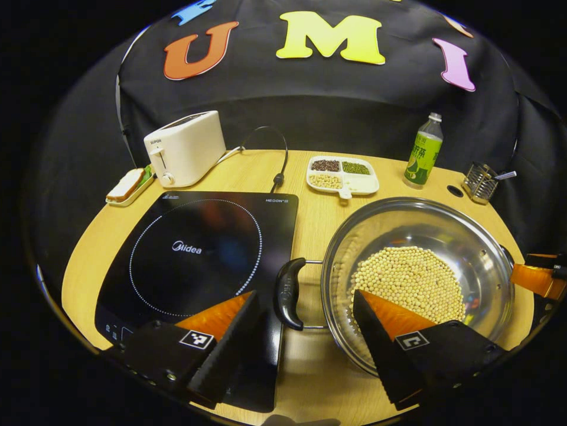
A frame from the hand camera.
Q: Point to the induction cooktop.
A: (x=195, y=255)
Q: Point to a white divided dish.
A: (x=343, y=176)
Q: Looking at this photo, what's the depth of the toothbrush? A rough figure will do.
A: No toothbrush in view.
Q: Where in the image do you see a toaster, and how far from the camera (in centimetres)?
A: (x=186, y=148), 33 centimetres
Q: What's the distance from my viewpoint to the surface at (x=212, y=214)? A rough figure will do.
A: 25 centimetres.
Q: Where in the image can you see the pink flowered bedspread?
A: Can't see any pink flowered bedspread.
